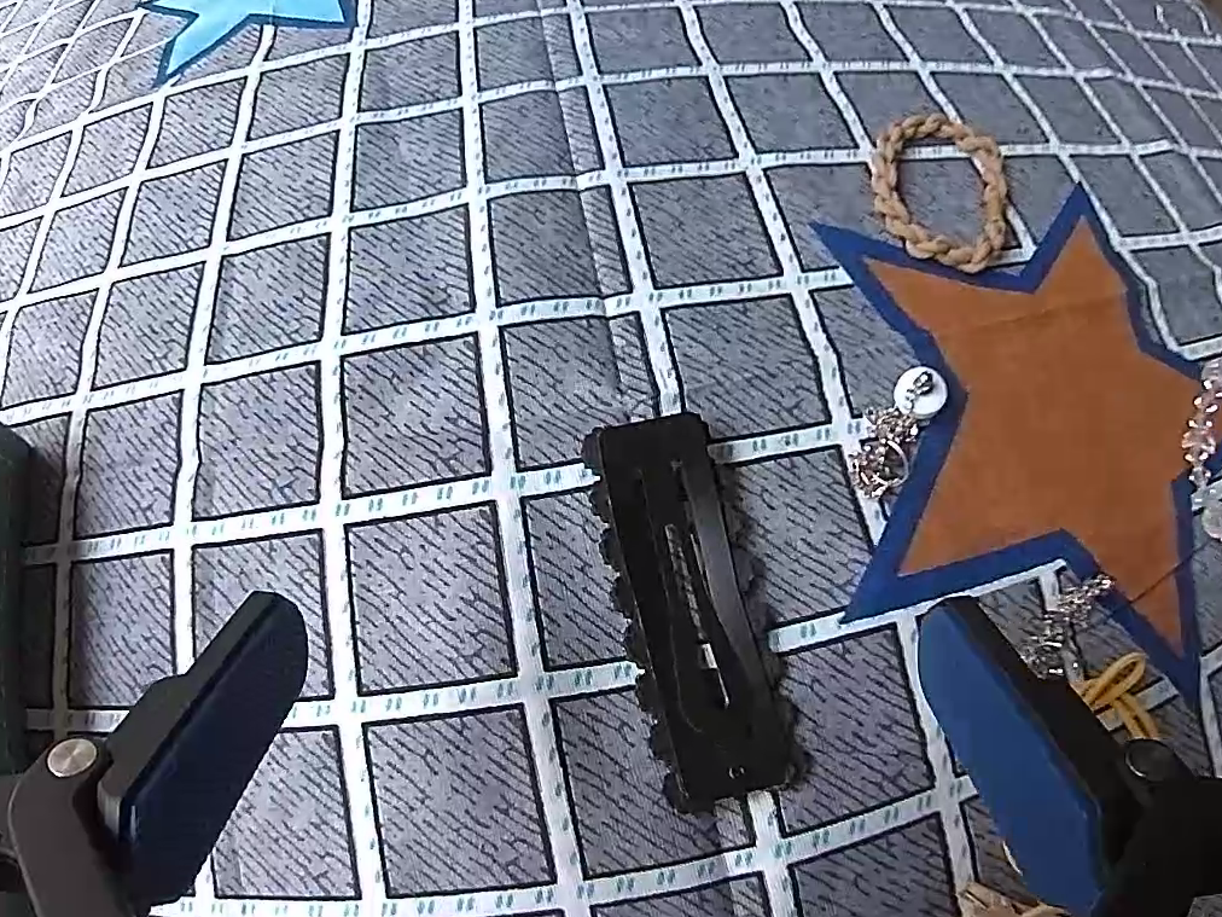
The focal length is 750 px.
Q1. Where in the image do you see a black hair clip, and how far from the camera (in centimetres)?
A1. (700,613), 14.3 cm

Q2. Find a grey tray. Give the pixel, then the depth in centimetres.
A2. no grey tray in view

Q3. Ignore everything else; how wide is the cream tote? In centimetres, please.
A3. not visible

